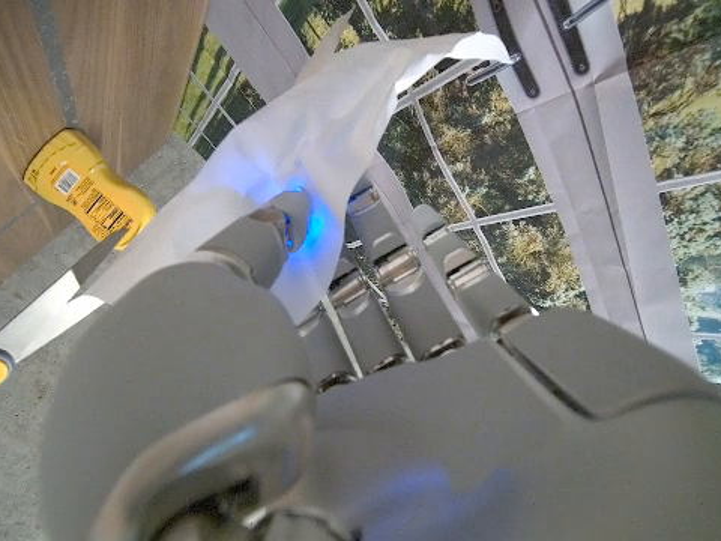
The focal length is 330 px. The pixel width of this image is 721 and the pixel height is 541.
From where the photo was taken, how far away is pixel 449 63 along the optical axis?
0.40 metres

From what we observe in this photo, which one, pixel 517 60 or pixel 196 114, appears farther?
pixel 196 114

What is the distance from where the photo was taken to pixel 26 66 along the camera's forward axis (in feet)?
1.02

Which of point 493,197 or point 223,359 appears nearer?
point 223,359

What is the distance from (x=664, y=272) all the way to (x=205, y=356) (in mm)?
526

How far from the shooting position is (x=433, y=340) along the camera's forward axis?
10.4cm

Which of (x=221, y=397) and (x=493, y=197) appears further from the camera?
(x=493, y=197)

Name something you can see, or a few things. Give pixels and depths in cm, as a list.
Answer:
- mustard bottle [86,187]: 45.0 cm

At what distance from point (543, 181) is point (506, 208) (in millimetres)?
63

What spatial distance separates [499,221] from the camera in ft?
1.67

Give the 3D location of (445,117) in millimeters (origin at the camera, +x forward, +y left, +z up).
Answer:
(447, -110, 183)

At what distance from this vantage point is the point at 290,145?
139 millimetres

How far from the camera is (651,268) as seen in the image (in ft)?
1.37

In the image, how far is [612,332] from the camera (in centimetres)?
6.8

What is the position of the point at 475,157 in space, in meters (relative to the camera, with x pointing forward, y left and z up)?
(0.461, -0.154, 0.140)

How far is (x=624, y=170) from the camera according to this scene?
0.37m

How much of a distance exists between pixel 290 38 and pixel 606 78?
15.84 inches

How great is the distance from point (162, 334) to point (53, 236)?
0.88 metres
